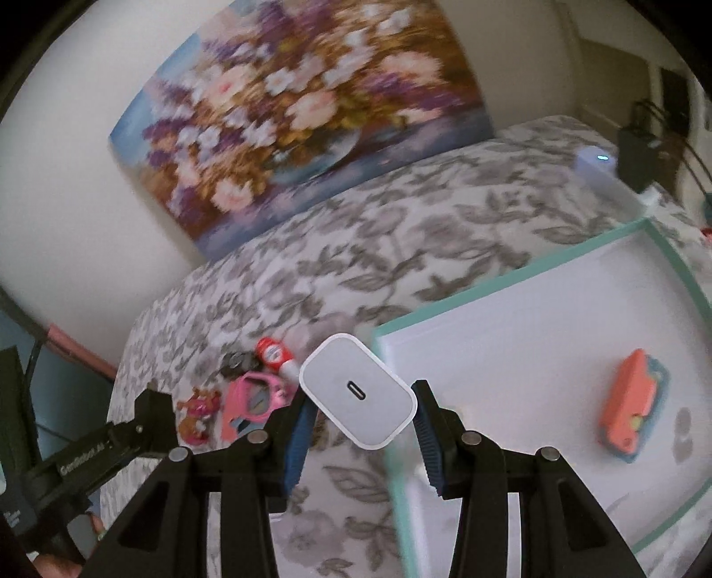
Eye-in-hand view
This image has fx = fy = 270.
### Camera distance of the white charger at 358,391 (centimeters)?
9.0 cm, roughly.

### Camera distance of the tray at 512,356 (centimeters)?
17.8 cm, roughly.

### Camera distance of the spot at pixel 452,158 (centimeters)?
33.6 cm, roughly.

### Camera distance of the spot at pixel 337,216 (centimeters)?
37.6 cm, roughly.

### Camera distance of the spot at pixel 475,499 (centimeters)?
5.1 cm, roughly.

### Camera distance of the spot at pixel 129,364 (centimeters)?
53.8 cm, roughly.

